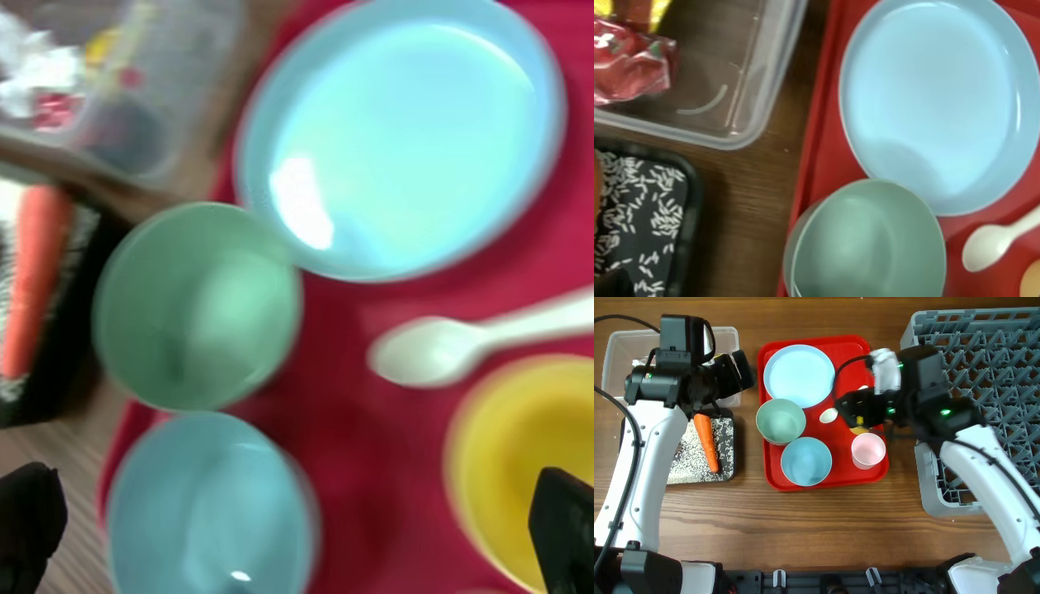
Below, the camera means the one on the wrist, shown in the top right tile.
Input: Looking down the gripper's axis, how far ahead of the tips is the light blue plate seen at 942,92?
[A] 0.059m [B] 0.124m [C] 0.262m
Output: C
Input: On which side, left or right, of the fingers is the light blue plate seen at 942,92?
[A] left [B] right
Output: B
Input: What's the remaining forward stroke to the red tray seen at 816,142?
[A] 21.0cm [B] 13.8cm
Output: A
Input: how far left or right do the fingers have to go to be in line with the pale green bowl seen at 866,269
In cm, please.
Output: Right: 2.0cm
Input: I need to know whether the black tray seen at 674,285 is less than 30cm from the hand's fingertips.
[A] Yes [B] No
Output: A
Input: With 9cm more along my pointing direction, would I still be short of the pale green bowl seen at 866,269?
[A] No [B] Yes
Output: B
